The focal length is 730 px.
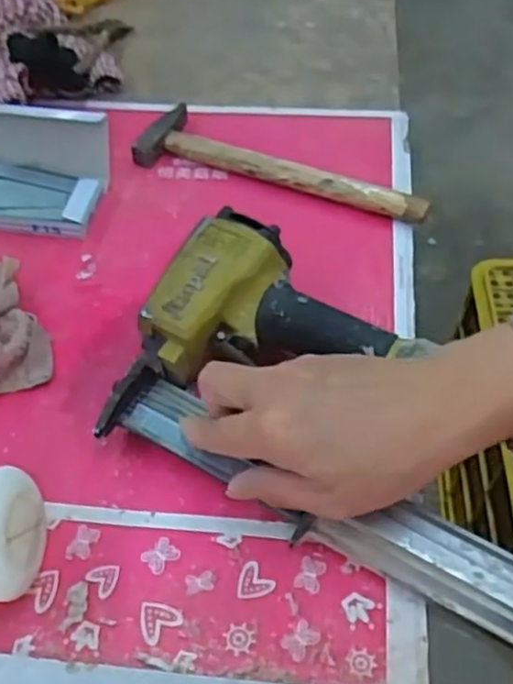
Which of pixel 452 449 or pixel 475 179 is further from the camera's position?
pixel 475 179

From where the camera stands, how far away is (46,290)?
0.53 metres

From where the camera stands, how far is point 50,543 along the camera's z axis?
39.5 cm

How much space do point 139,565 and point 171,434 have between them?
0.08 m

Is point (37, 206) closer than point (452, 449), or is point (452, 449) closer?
point (452, 449)

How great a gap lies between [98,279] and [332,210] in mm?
188

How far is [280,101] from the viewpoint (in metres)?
0.68

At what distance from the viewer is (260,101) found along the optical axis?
68.0cm

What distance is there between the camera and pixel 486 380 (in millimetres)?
332

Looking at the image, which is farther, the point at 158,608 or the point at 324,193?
the point at 324,193

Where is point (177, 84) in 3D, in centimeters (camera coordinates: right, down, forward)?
(-7.6, -24.6, 70.2)

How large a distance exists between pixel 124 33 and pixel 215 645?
0.64m

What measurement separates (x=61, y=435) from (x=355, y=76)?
0.46 meters

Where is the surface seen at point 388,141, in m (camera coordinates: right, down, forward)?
(0.118, -0.178, 0.656)

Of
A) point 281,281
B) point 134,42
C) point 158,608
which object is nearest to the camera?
point 158,608

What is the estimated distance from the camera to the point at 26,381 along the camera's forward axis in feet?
1.53

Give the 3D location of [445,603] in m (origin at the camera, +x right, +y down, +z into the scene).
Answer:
(0.093, 0.129, 0.356)

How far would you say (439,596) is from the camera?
0.36m

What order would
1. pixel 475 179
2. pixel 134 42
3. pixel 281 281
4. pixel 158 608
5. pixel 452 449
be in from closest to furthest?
pixel 452 449 < pixel 158 608 < pixel 281 281 < pixel 134 42 < pixel 475 179

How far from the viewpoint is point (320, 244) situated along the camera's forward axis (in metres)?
0.55

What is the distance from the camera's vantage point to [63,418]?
1.486ft

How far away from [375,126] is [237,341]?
0.31 metres

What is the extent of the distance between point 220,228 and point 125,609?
0.23 metres
